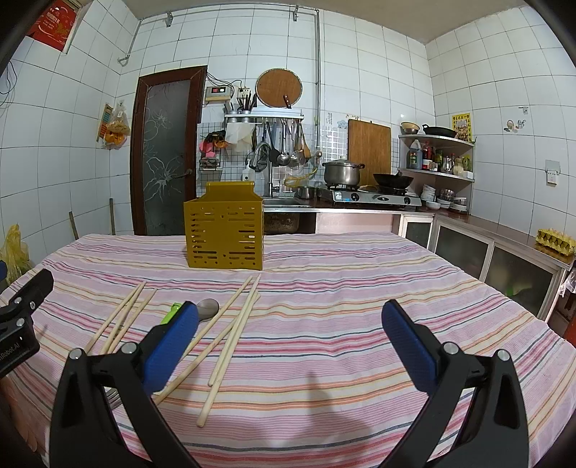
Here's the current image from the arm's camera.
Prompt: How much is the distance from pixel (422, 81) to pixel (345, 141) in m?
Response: roughly 1.3 meters

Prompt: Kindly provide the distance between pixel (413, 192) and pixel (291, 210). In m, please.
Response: roughly 1.4 meters

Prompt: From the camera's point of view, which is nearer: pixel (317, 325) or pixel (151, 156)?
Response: pixel (317, 325)

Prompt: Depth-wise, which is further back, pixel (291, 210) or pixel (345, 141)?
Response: pixel (345, 141)

